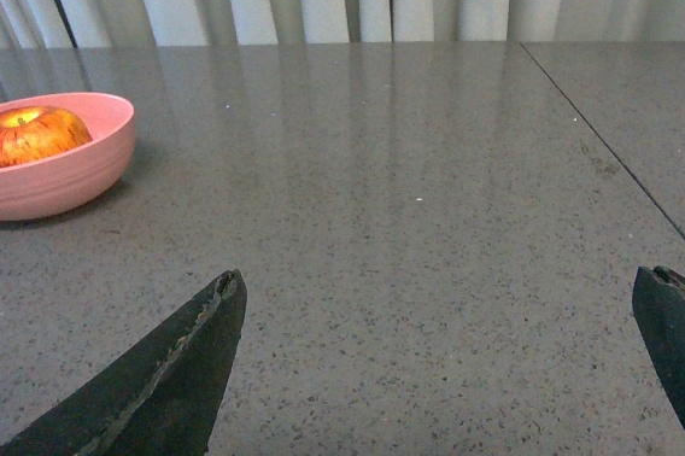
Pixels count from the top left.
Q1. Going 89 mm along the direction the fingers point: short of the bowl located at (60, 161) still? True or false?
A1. true

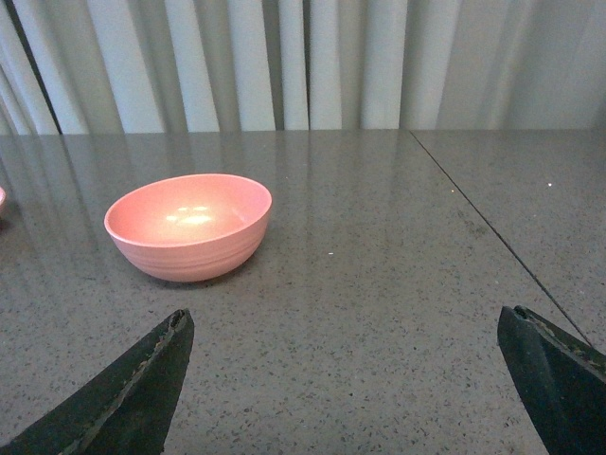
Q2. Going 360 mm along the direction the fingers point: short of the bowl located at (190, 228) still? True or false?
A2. false

